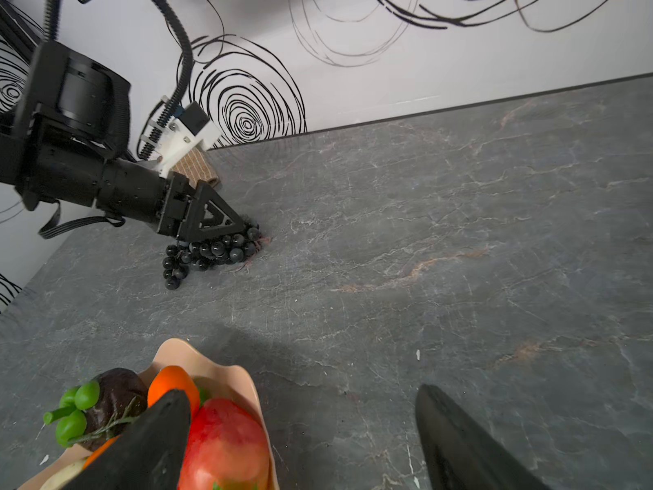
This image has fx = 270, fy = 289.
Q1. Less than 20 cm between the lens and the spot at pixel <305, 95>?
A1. no

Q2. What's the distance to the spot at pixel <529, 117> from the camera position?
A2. 41.3 cm

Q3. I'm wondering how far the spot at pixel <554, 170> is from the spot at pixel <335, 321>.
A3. 30.8 cm

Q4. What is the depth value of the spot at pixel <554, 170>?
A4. 35.0 cm

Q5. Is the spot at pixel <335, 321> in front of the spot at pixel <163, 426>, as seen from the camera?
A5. no

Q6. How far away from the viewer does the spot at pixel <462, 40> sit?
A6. 43.7 cm

